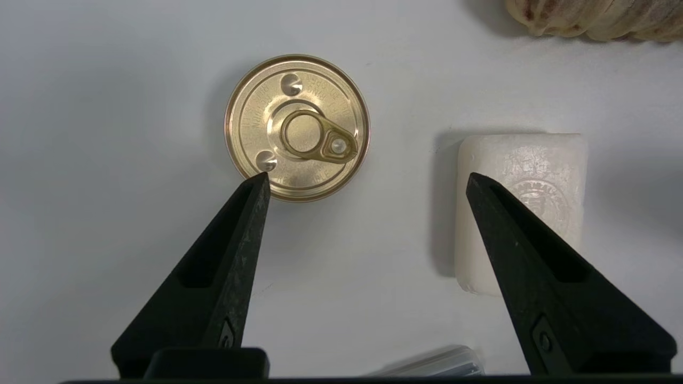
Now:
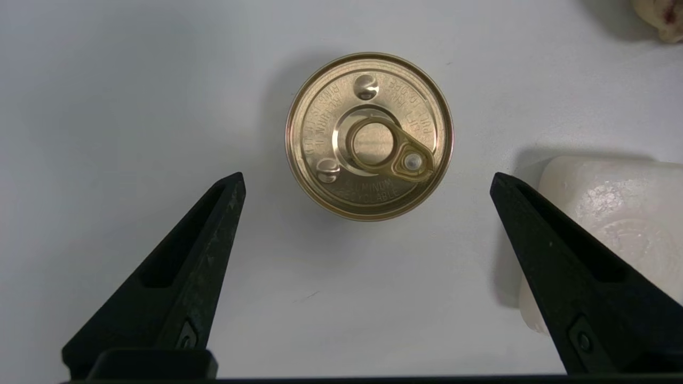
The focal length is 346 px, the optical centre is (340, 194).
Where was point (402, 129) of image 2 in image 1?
[326, 118]
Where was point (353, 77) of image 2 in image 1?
[279, 77]
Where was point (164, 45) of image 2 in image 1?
[110, 65]
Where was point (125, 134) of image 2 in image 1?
[76, 149]
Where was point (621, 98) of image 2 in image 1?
[512, 83]
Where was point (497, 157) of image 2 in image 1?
[419, 141]
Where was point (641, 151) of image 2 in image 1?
[535, 126]
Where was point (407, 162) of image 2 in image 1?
[334, 146]
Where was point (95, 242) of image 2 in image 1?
[51, 259]
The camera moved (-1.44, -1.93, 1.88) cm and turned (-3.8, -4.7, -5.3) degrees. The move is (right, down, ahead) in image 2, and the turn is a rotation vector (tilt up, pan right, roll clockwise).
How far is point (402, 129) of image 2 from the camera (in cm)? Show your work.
Match in image 1: (326, 118)
Lens distortion: small
Corrected for the turn = (326, 118) rotated by (3.8, 4.7, 5.3) degrees = (363, 94)
Parallax in x = 363 - 402 = -39 px
Pixels from centre = 363 - 340 = 23 px
Depth = (focal length * move right - pixels from centre * move ahead) / parallax = (346 * (-1.44) - 23 * 1.88) / (-39) = (-498.24 - 43.24) / (-39) = -541.48 / (-39) = 13.9 cm
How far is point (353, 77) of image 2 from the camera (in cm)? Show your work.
Match in image 1: (279, 77)
Lens distortion: small
Corrected for the turn = (279, 77) rotated by (3.8, 4.7, 5.3) degrees = (319, 48)
Parallax in x = 319 - 353 = -34 px
Pixels from centre = 319 - 340 = -21 px
Depth = (focal length * move right - pixels from centre * move ahead) / parallax = (346 * (-1.44) - (-21) * 1.88) / (-34) = (-498.24 - (-39.48)) / (-34) = -458.76 / (-34) = 13.5 cm
